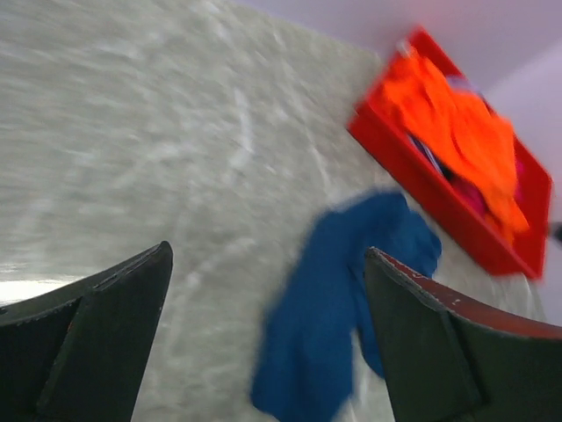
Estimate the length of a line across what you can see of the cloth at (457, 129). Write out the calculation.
Real span ≈ 30.3 cm
Edge pixels: (390, 66), (516, 184)
Span in pixels = √((516 − 390)² + (184 − 66)²) = 173 px
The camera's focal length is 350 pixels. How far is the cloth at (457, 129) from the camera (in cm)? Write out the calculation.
Depth = focal length × real span / span in pixels = 350 × 30.3 / 173 = 61.3 cm
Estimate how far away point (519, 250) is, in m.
0.635
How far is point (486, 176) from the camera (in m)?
0.548
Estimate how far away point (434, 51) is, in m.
0.651
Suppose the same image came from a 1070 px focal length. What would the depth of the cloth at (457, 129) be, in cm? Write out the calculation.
Depth = focal length × real span / span in pixels = 1070 × 30.3 / 173 = 187.4 cm
